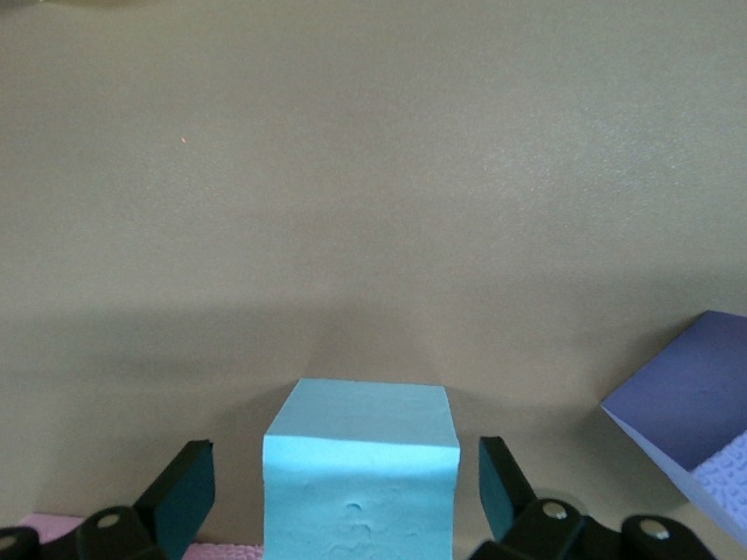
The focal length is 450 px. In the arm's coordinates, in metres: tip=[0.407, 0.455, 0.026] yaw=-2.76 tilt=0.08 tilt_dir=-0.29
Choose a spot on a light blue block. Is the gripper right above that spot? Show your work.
Light blue block: pixel (362, 455)
Spot straight below the gripper: (346, 446)
Gap right in the picture: about 0.009 m
Gap up in the picture: about 0.010 m
Picture right, in the arm's axes = (cos(yaw), sin(yaw)) = (cos(-2.76), sin(-2.76)) = (-0.928, -0.372)
Picture up, in the arm's axes = (-sin(yaw), cos(yaw)) = (0.372, -0.928)
Move = gap right * picture right + gap up * picture up = 0.009 * (-0.928, -0.372) + 0.010 * (0.372, -0.928) = (-0.005, -0.013) m
Goal = tip + move = (0.407, 0.455) + (-0.005, -0.013) = (0.402, 0.442) m
Distance to move = sqrt((-0.005)^2 + (-0.013)^2) = 0.014 m
Lined up (within 0.02 m)? 0.014 < 0.02, so yes
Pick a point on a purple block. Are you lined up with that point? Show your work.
Purple block: pixel (681, 407)
Spot straight below the gripper: (346, 446)
Gap right in the picture: about 0.117 m
Gap up in the picture: about 0.015 m
Picture right, in the arm's axes = (cos(yaw), sin(yaw)) = (cos(-2.76), sin(-2.76)) = (-0.928, -0.372)
Picture up, in the arm's axes = (-sin(yaw), cos(yaw)) = (0.372, -0.928)
Move = gap right * picture right + gap up * picture up = 0.117 * (-0.928, -0.372) + 0.015 * (0.372, -0.928) = (-0.103, -0.057) m
Goal = tip + move = (0.407, 0.455) + (-0.103, -0.057) = (0.304, 0.398) m
Distance to move = sqrt((-0.103)^2 + (-0.057)^2) = 0.118 m
Lined up (within 0.02 m)? 0.118 >= 0.02, so no
